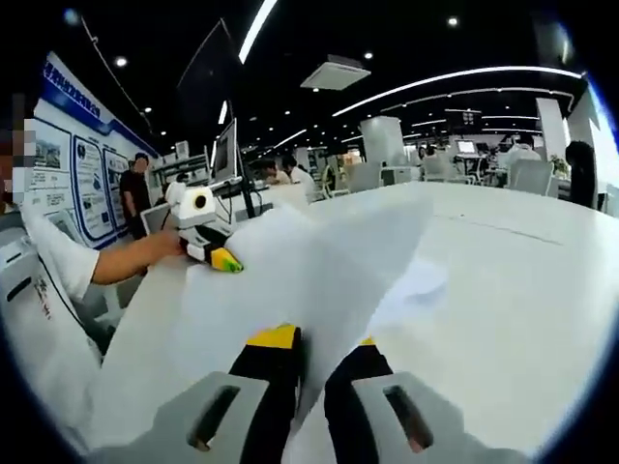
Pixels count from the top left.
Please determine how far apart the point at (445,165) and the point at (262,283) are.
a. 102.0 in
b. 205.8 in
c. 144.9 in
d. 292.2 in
a
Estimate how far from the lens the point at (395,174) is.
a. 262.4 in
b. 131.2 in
b
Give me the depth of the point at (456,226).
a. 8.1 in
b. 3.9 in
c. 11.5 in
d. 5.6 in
c
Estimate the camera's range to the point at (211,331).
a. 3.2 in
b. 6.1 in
b
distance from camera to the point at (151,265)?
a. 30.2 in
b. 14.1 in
b
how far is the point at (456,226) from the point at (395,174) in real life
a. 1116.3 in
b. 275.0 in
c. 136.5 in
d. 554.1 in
c
